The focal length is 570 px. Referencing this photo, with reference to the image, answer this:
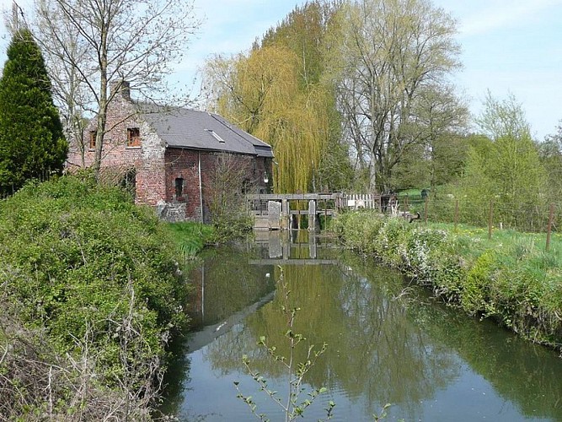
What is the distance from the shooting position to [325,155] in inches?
1294

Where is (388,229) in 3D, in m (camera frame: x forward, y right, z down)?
(17.72, 3.33, 0.56)

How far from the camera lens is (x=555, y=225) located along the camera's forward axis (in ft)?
55.1

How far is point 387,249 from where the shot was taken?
17.5 metres

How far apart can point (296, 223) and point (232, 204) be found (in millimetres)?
7403

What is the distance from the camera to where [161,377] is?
5.85 metres

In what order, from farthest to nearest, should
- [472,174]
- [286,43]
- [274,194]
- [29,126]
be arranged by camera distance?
[286,43] → [274,194] → [472,174] → [29,126]

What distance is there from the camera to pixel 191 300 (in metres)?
12.9

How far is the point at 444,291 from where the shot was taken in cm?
1172

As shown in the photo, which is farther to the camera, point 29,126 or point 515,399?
point 29,126

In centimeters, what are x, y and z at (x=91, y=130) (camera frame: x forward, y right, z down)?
(2650, -881, -374)

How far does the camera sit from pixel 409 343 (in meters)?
9.69

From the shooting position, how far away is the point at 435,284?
12414 mm

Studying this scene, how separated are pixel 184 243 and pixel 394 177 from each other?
15.7 meters

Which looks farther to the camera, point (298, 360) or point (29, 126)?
point (29, 126)

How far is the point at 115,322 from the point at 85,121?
21.7 m

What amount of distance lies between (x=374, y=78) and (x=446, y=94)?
4376 mm

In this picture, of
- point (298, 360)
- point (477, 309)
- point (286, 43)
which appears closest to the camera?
point (298, 360)

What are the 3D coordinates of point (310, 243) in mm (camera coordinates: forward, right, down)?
(25250, 1306, 1437)

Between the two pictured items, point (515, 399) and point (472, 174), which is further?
point (472, 174)

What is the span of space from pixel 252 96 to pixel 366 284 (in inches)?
818

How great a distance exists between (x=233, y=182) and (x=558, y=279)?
68.5 ft

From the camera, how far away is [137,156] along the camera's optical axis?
26078 mm
